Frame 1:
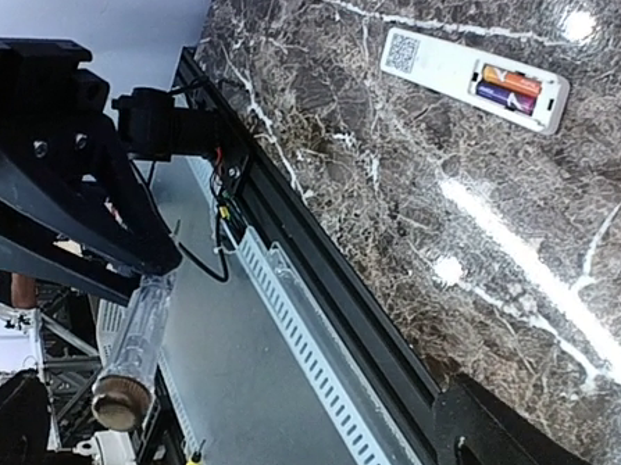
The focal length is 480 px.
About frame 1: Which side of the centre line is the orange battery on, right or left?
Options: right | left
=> right
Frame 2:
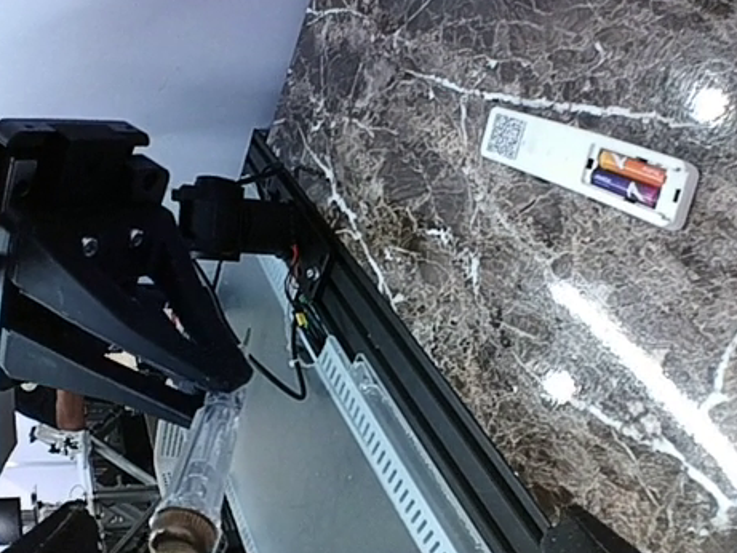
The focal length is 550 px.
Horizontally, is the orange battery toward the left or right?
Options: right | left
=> right
